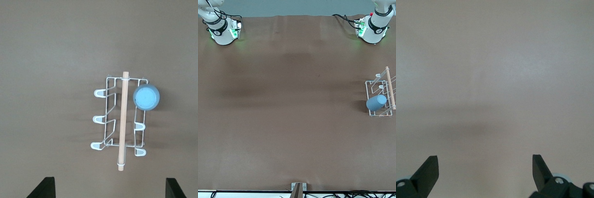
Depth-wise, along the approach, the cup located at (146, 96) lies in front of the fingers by 300 mm.
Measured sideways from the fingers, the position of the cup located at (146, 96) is 69 mm right.
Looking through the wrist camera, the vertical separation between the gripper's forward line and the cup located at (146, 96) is 89 mm up.
